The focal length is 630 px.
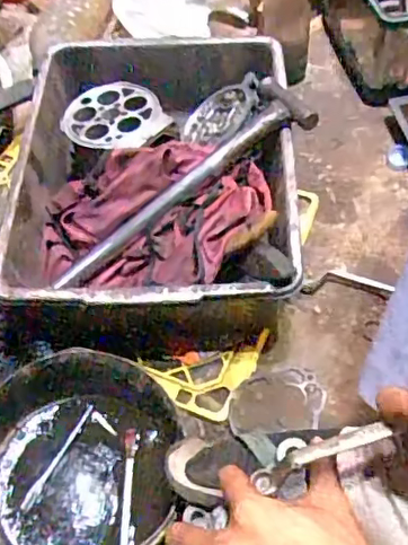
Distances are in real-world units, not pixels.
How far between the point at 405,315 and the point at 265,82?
13.69 inches

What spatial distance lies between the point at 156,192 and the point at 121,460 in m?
0.280

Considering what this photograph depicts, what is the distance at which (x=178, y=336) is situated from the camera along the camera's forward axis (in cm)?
70.0

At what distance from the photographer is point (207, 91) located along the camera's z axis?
0.830 m

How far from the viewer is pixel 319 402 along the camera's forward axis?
662 millimetres

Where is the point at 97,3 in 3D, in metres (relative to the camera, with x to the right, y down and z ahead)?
(-0.166, -0.417, 0.949)

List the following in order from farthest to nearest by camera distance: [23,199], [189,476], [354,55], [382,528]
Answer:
[354,55], [23,199], [189,476], [382,528]

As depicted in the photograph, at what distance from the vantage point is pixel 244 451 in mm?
507

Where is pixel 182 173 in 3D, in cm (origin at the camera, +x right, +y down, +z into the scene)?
(-2.5, -11.2, 70.1)

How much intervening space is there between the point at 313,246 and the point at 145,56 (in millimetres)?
331

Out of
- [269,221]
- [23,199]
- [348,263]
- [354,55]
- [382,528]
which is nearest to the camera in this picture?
[382,528]

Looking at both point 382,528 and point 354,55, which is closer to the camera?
point 382,528

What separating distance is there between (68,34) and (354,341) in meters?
0.605

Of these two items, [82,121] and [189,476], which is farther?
[82,121]

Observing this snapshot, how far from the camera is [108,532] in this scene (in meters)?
0.593

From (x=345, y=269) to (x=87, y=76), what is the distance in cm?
40.9

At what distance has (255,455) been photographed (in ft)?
1.638

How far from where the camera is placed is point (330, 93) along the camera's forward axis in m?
0.901

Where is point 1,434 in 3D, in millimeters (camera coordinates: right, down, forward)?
(-199, 158, 627)

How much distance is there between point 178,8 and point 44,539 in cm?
77.7

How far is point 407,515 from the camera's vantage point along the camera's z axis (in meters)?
0.448

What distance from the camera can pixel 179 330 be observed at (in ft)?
2.311

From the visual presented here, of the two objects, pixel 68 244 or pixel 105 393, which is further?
pixel 68 244
